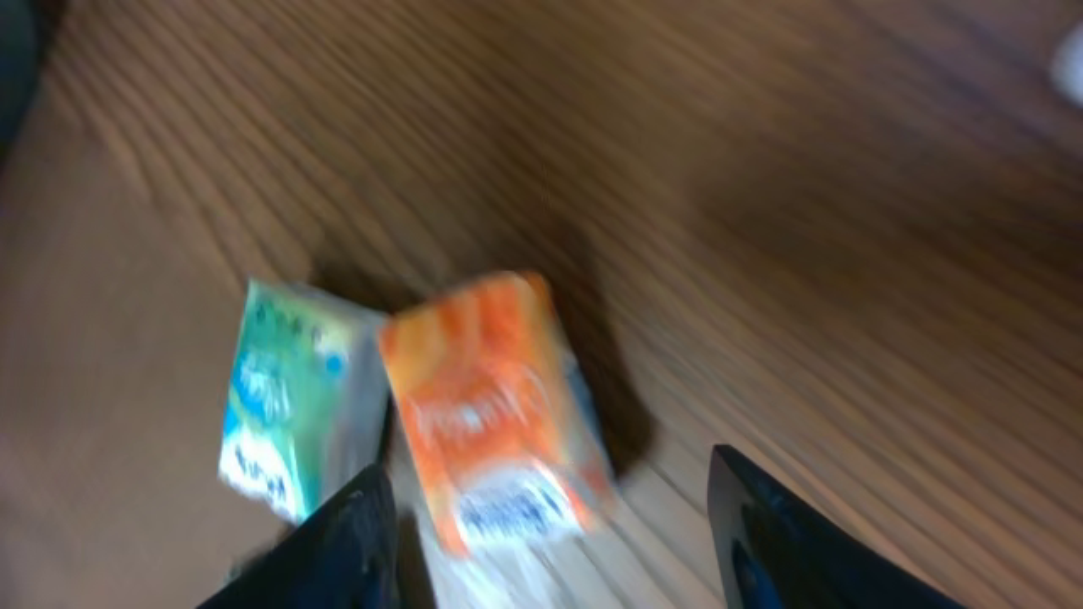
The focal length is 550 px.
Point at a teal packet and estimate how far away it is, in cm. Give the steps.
Location: (307, 403)
Edges: (284, 518), (327, 294)
Apparent size = √((327 − 284)² + (518 − 294)²) = 228 px
Physical size ≈ 7.8 cm
Depth = focal length × physical size ÷ apparent size = 550 × 7.8 ÷ 228 = 18.8 cm
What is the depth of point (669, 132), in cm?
16.4
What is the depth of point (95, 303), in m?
0.268
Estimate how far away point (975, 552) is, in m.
0.139
